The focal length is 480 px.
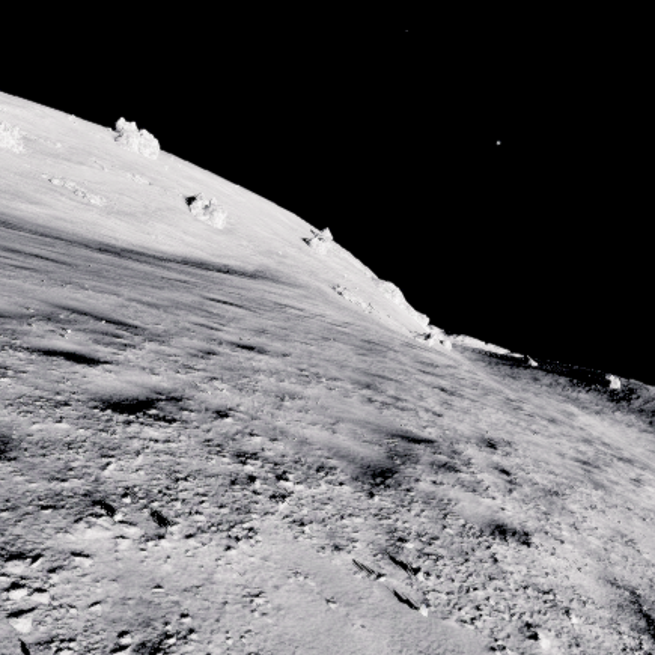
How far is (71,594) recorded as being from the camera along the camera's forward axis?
1.71 metres

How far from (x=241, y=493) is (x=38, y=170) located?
53.8 metres

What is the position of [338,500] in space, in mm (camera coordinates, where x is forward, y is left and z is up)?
(3425, -64, -1245)

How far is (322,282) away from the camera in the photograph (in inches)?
2396

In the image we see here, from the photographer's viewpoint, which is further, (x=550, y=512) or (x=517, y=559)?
(x=550, y=512)

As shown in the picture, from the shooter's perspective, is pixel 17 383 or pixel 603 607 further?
pixel 603 607

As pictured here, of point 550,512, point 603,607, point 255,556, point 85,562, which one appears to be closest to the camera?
point 85,562

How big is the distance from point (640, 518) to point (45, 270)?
10323 millimetres

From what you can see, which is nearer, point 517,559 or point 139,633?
point 139,633

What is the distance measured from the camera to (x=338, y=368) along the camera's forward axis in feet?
29.9

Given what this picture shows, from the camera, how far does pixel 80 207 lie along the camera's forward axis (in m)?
41.7

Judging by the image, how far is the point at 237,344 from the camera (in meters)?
7.77

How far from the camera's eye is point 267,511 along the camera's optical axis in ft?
9.46

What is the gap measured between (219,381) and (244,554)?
3025 millimetres

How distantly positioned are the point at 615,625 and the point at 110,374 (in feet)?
13.9

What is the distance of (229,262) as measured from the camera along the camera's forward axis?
47.4m

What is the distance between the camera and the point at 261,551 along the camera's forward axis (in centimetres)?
245

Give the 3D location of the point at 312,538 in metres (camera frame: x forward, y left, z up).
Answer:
(2.79, 0.10, -1.24)

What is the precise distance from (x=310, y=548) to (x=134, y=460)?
1.19m

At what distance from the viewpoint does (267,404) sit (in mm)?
5095

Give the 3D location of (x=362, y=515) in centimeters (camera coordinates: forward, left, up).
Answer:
(334, -23, -132)

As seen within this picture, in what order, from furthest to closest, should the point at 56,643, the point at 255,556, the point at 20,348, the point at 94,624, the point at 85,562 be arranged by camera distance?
the point at 20,348, the point at 255,556, the point at 85,562, the point at 94,624, the point at 56,643

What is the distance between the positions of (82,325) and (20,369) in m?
1.94
